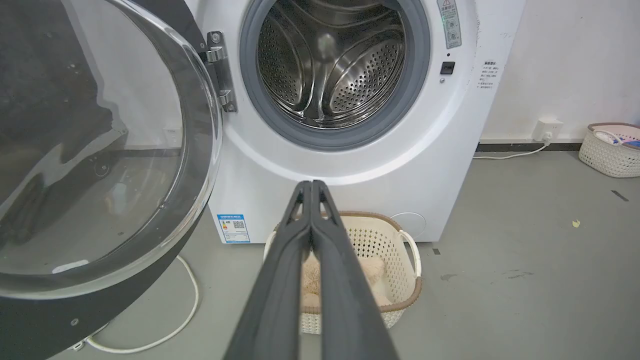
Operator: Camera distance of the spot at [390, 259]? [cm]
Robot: approximately 58.9 cm
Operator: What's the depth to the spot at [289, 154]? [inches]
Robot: approximately 21.2 in
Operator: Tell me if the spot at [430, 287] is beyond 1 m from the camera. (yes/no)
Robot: no
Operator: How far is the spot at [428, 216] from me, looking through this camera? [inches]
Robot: approximately 24.3 in
